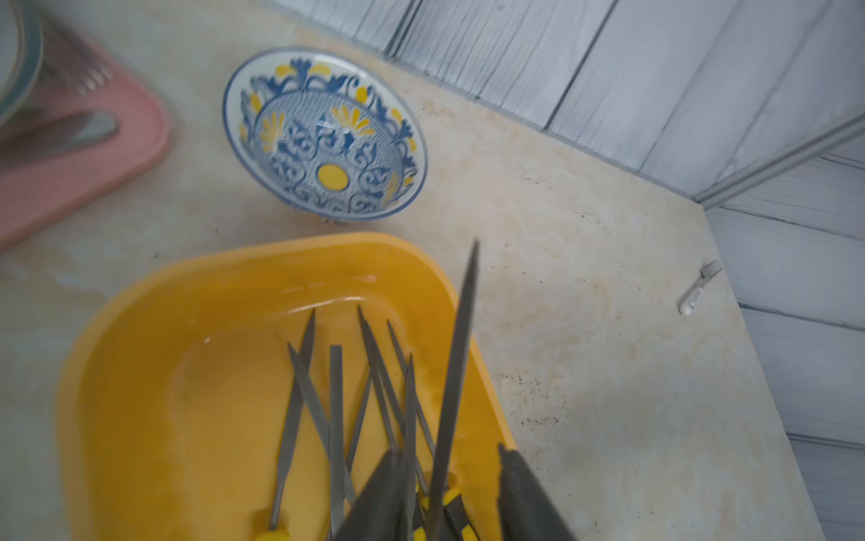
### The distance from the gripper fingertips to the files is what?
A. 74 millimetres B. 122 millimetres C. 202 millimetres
B

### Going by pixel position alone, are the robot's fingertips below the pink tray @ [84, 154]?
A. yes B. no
A

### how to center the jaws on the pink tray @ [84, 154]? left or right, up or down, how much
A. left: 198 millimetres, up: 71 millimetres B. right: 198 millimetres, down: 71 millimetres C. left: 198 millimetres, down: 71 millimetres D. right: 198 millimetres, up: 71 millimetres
A

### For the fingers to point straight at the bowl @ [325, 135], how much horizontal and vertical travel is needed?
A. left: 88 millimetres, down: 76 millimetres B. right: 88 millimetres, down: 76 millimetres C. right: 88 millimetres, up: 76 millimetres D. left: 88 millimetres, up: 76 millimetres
D

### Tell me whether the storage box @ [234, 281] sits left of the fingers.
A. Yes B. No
A

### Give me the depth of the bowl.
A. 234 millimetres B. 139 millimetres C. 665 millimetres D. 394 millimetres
A

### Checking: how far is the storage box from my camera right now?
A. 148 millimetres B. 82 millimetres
A

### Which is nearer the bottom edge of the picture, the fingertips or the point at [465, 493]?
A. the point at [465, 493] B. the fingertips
A

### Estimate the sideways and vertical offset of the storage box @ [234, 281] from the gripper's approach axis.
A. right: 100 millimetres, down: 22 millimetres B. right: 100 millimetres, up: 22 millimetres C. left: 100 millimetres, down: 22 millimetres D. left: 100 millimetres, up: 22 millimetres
D

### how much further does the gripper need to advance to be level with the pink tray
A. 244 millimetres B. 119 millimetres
B

